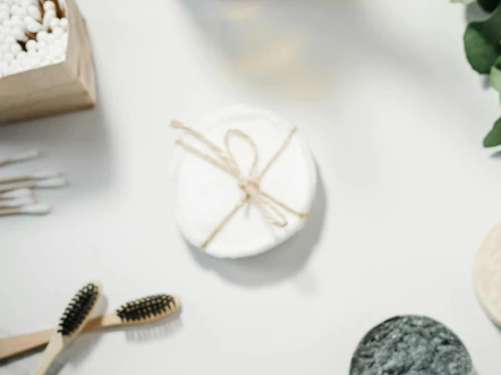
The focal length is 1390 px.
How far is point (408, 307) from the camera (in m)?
0.689
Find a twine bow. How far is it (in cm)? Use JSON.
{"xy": [241, 178], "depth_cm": 69.6}
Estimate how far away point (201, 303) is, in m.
0.692
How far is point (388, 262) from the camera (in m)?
0.694
